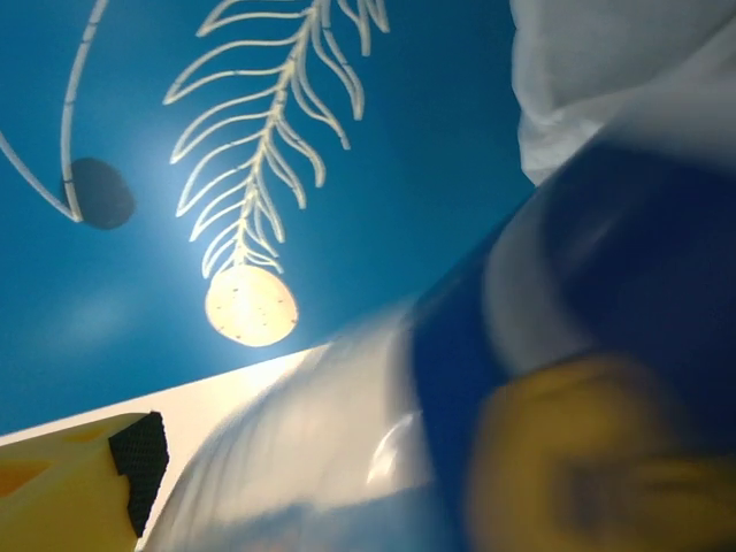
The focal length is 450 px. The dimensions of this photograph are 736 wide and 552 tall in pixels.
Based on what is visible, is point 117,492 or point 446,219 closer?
point 117,492

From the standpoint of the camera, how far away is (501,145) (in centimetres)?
21.5

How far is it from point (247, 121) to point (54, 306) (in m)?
0.152

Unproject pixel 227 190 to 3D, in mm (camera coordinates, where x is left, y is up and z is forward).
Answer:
(68, 42, 222)

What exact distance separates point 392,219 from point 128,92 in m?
0.136

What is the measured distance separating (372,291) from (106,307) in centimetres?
14.7

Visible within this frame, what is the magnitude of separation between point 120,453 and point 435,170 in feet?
0.588

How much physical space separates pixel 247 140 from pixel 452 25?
0.105 meters

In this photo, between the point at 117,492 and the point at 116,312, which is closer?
the point at 117,492

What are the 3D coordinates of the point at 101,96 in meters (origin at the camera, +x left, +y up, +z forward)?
(0.121, 0.082, 0.204)

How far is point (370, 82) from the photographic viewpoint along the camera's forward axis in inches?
8.00

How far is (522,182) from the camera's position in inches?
8.72

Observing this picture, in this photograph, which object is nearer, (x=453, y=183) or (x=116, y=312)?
(x=453, y=183)

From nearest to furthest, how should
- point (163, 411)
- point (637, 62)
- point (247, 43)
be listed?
point (637, 62), point (247, 43), point (163, 411)

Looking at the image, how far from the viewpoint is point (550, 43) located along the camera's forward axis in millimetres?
153

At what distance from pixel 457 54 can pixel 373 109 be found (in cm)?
4.4

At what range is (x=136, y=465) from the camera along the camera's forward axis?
0.281 ft

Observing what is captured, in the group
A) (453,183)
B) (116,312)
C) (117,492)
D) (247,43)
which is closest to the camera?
(117,492)

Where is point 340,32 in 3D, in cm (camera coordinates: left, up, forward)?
(1.1, 10.6, 19.5)

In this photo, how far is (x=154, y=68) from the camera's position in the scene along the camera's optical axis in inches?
7.87

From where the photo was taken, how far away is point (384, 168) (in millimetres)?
218

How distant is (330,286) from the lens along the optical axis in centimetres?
24.3

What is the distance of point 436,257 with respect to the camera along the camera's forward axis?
23.7 cm
